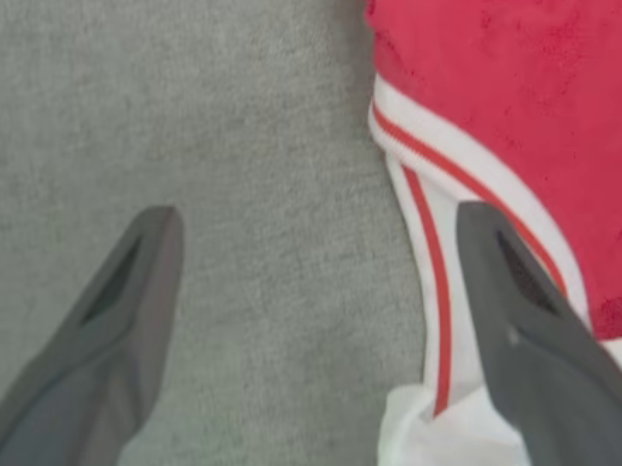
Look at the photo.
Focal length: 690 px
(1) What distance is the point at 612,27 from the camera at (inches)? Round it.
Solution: Close to 8 inches.
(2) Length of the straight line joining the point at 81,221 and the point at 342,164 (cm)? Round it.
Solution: Approximately 9 centimeters.
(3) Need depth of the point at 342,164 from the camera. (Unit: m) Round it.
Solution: Estimated at 0.23 meters.
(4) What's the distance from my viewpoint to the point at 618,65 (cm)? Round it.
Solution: I'd estimate 21 centimeters.
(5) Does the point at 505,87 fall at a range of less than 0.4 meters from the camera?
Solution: Yes
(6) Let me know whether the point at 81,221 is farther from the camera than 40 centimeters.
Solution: No
